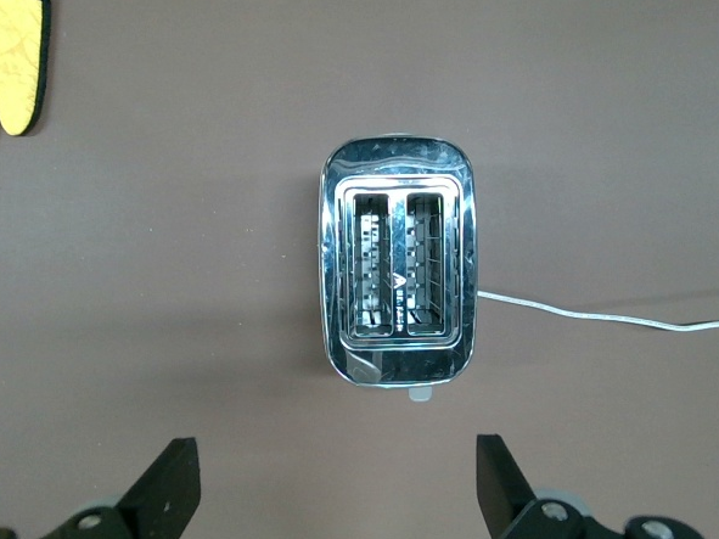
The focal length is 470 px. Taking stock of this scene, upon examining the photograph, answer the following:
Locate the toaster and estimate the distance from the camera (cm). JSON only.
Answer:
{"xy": [397, 278], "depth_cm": 46.5}

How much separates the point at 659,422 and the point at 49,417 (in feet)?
2.820

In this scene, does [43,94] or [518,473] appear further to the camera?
[43,94]

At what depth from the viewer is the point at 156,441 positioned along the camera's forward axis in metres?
0.655

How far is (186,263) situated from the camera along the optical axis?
0.638 meters

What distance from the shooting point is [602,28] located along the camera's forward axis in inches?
24.48

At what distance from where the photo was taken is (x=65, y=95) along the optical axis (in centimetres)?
62.1

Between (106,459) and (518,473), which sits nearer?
(518,473)

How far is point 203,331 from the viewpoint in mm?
645

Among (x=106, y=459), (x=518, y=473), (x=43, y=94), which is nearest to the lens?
(x=518, y=473)

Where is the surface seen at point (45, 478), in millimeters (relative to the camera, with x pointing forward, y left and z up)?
(657, 437, -292)

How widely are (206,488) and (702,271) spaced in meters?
0.761

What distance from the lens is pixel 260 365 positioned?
64.9 centimetres

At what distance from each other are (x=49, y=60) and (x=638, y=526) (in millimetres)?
769

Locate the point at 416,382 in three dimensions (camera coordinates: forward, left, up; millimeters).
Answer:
(472, -58, -114)

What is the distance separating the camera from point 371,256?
47.3 cm

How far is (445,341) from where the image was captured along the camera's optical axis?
47.0cm

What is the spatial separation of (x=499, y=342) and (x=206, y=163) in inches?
18.37
